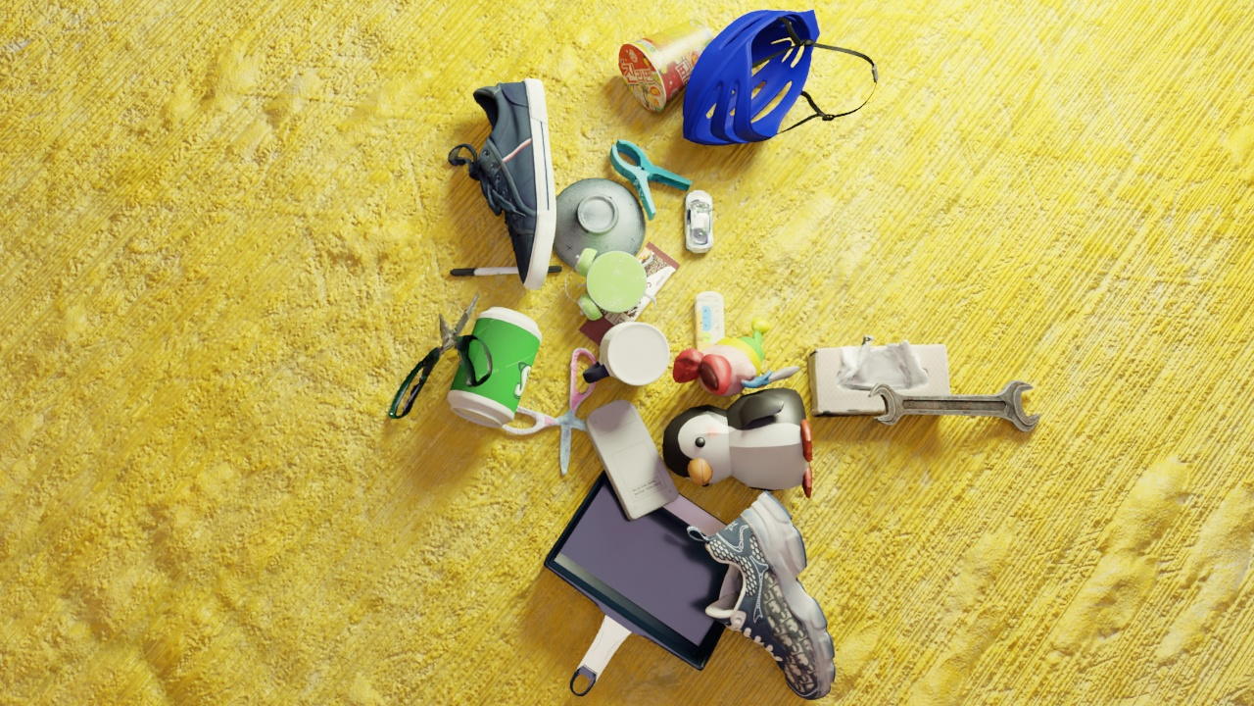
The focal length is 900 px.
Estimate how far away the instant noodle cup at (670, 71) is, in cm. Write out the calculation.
Edge pixels: (707, 26), (640, 104)
Actual span across the view ≈ 14.1 cm
Span in pixels = √((707 - 640)² + (104 - 26)²) = 103 px
Distance from the camera = focal length × actual span / span in pixels = 900 × 14.1 / 103 = 123.2 cm
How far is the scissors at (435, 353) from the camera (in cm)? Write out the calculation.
Edge pixels: (387, 412), (493, 368)
Actual span across the view ≈ 14.4 cm
Span in pixels = √((493 - 387)² + (412 - 368)²) = 115 px
Distance from the camera = focal length × actual span / span in pixels = 900 × 14.4 / 115 = 112.7 cm
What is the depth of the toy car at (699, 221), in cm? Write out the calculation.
Edge pixels: (698, 190), (699, 253)
Actual span across the view ≈ 8.7 cm
Span in pixels = √((699 - 698)² + (253 - 190)²) = 63 px
Distance from the camera = focal length × actual span / span in pixels = 900 × 8.7 / 63 = 124.3 cm
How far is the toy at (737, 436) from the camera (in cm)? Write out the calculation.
Edge pixels: (662, 443), (812, 443)
Actual span across the view ≈ 19.3 cm
Span in pixels = 812 - 662 = 150 px
Distance from the camera = focal length × actual span / span in pixels = 900 × 19.3 / 150 = 115.8 cm
